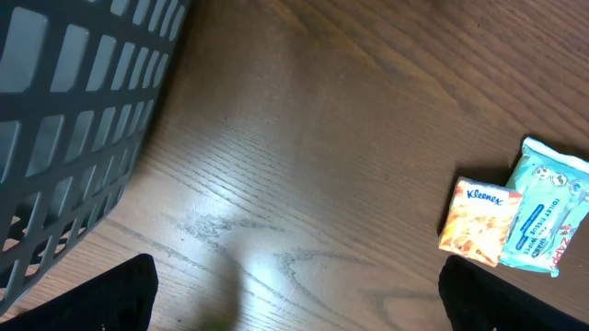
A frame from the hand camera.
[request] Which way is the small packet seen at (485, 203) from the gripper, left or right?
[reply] Right.
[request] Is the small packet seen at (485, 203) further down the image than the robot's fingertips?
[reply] No.
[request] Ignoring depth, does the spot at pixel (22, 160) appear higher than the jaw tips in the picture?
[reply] Yes.
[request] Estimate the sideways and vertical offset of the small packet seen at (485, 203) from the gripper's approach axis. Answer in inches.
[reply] 7.1 inches to the right and 3.3 inches down.
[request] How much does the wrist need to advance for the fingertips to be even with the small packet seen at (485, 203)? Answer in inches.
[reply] Around 6.5 inches.
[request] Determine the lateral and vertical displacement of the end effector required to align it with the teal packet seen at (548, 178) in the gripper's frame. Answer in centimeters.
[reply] 24.1 centimeters to the right and 6.3 centimeters down.
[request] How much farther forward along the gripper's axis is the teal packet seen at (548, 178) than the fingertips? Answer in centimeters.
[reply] Around 17.8 centimeters.
